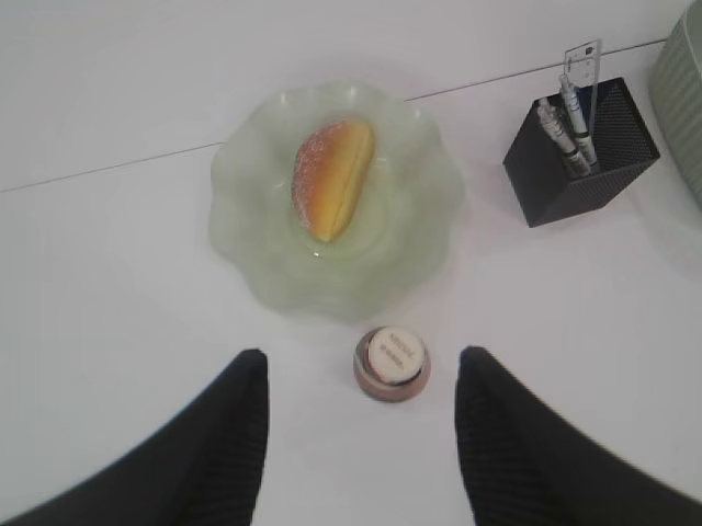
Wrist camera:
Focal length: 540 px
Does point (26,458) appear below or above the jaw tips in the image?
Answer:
below
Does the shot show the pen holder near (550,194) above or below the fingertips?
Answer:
above
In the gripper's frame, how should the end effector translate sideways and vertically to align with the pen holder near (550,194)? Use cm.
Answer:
15.3cm to the right / 4.4cm down
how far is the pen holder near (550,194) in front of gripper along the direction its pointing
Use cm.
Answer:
approximately 31.5cm
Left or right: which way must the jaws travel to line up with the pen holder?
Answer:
right
